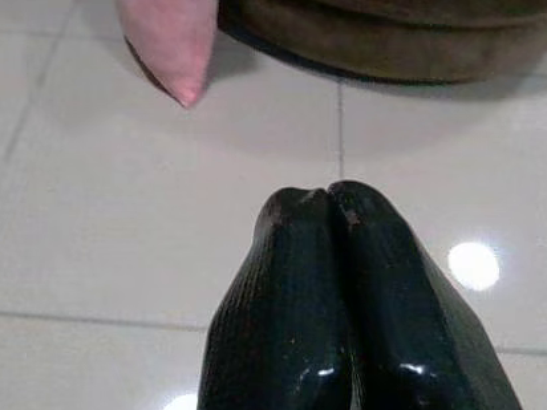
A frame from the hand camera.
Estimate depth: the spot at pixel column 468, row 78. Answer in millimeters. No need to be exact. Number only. 956
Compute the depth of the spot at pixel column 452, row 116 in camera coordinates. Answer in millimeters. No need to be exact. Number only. 967
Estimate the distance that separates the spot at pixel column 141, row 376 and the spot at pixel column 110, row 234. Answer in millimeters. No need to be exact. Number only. 218
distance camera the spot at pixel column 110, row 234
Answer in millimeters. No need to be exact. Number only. 828
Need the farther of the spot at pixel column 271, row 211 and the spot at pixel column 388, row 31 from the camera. spot at pixel column 388, row 31
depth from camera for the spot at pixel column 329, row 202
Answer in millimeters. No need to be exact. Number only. 85
